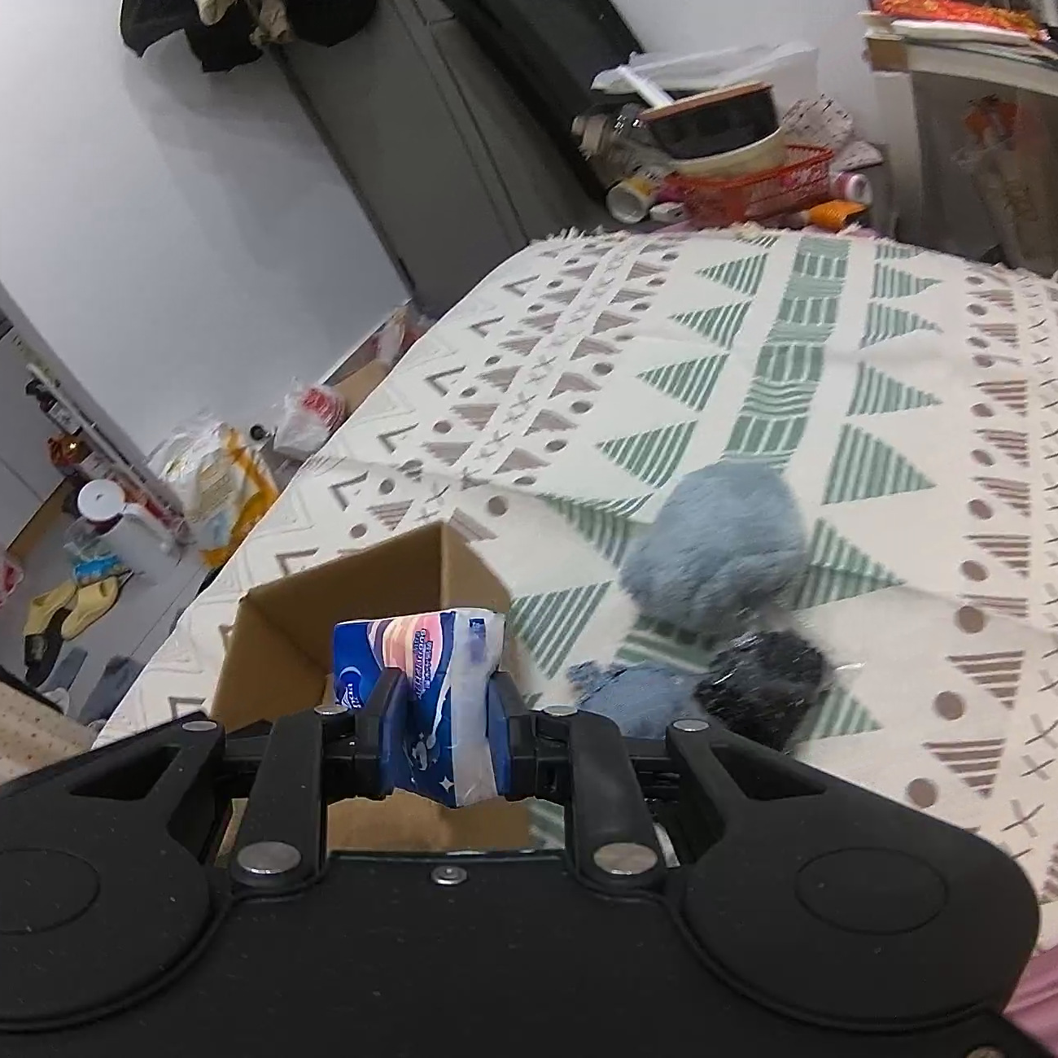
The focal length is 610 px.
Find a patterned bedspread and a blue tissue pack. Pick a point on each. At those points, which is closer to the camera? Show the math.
Patterned bedspread: at (912, 387), depth ≈ 34.0 cm
Blue tissue pack: at (447, 652), depth ≈ 13.1 cm
Compare the depths: 13.1 < 34.0
Closer: blue tissue pack
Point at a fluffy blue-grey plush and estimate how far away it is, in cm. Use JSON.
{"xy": [723, 545], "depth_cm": 26.4}
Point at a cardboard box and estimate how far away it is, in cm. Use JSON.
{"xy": [275, 674], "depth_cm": 39.0}
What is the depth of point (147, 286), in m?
1.237
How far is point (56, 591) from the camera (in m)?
1.706
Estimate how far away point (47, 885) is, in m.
0.043
